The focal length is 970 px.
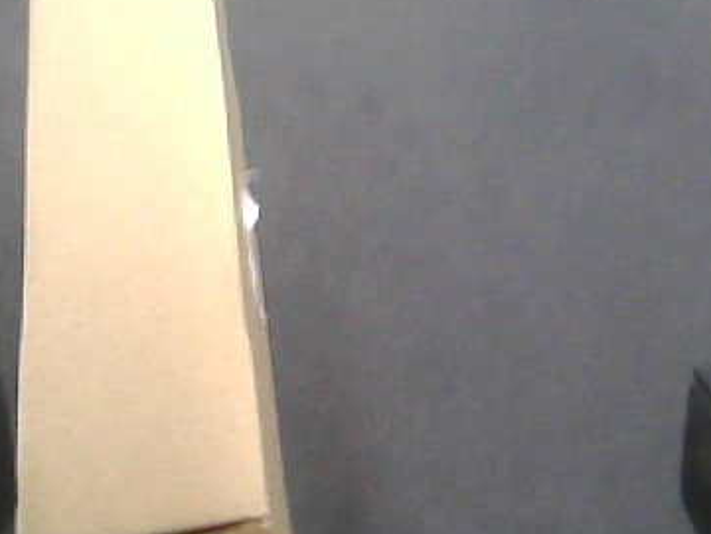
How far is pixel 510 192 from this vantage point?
0.456 metres

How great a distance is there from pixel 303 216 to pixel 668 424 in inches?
6.91

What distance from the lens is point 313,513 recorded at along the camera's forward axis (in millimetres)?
381

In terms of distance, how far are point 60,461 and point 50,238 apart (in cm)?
6.0

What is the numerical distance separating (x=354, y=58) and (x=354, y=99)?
0.027 metres

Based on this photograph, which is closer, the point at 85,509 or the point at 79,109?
the point at 85,509

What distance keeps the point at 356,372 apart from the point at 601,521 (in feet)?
0.357

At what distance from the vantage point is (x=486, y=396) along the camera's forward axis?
408 mm

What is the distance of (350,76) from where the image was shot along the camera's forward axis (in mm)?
479

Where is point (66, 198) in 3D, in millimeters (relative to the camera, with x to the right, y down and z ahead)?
(-76, -18, 253)

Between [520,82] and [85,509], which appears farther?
[520,82]

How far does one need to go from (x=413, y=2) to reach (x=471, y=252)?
151mm

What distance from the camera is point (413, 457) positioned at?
1.291ft

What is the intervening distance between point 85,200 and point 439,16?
297mm

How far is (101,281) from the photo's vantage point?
9.67 inches

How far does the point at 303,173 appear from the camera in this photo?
0.449 metres

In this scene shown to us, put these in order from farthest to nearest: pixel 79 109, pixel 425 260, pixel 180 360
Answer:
1. pixel 425 260
2. pixel 79 109
3. pixel 180 360

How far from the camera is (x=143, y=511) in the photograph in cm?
22.2

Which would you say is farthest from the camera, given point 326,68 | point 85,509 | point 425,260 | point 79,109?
point 326,68

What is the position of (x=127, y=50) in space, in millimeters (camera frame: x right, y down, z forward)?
(-67, -64, 281)

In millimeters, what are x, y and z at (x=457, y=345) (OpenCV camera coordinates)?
(43, 32, 417)

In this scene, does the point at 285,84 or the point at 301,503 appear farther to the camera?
the point at 285,84

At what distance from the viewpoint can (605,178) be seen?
0.464m
